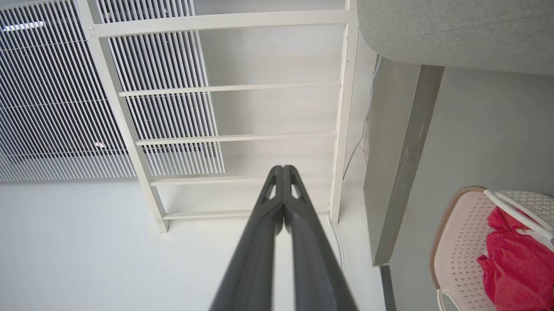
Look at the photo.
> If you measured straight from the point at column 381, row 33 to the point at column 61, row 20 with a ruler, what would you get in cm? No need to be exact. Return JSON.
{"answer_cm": 102}
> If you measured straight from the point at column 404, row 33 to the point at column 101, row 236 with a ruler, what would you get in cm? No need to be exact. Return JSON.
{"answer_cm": 133}
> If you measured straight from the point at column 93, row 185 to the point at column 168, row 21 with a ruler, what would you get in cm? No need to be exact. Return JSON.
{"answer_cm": 91}
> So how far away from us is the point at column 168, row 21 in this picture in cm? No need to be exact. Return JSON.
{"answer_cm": 63}
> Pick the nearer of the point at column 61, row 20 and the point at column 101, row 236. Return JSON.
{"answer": "point at column 61, row 20"}
